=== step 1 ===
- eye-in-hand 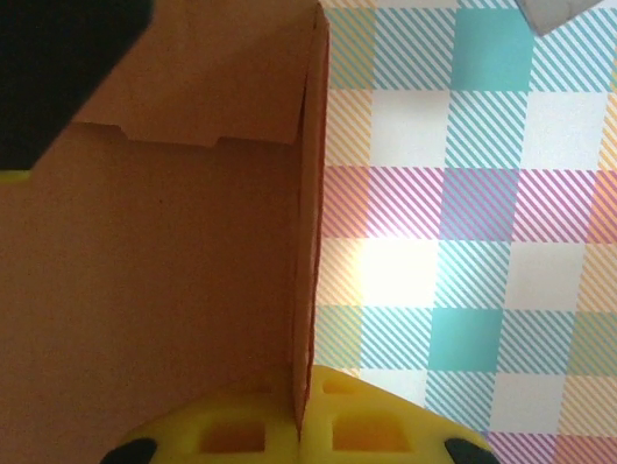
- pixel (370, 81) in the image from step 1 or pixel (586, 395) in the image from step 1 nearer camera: Pixel (370, 81) in the image from step 1
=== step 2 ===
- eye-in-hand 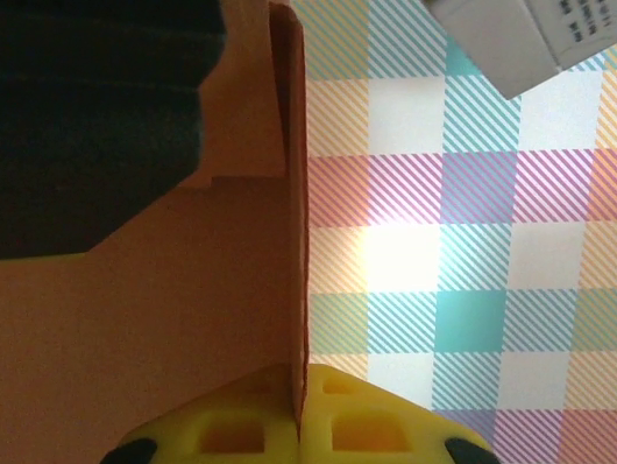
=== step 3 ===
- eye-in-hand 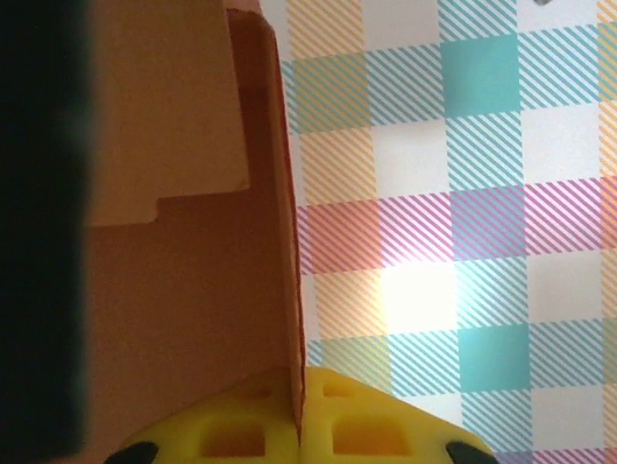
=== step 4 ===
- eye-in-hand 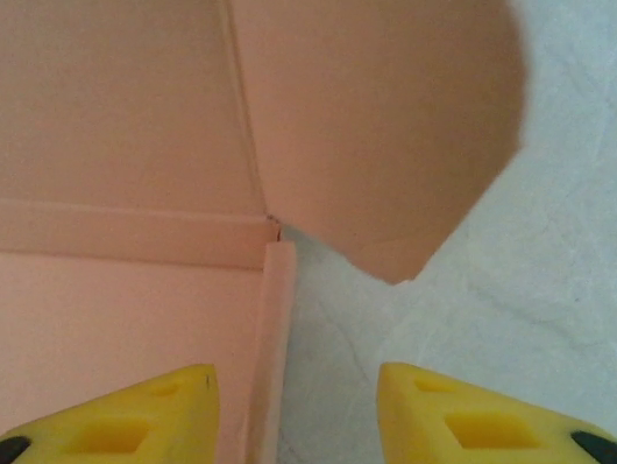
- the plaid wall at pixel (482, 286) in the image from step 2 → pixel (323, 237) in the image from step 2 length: 21.3 cm
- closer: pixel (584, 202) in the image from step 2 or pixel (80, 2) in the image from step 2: Pixel (80, 2) in the image from step 2
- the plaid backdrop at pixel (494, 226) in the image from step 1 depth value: 55.8 cm
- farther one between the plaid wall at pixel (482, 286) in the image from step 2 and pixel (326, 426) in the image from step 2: The plaid wall at pixel (482, 286) in the image from step 2
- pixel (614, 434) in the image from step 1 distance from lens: 62.5 cm
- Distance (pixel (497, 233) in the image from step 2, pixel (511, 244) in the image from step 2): 2.3 cm
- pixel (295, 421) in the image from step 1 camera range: 7.0 cm
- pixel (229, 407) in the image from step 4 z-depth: 14.1 cm
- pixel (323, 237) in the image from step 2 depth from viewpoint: 57.2 cm
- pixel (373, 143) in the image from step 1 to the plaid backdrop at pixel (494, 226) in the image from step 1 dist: 17.8 cm
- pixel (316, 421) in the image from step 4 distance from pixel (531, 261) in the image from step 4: 8.8 cm
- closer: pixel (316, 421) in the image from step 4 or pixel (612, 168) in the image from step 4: Pixel (316, 421) in the image from step 4
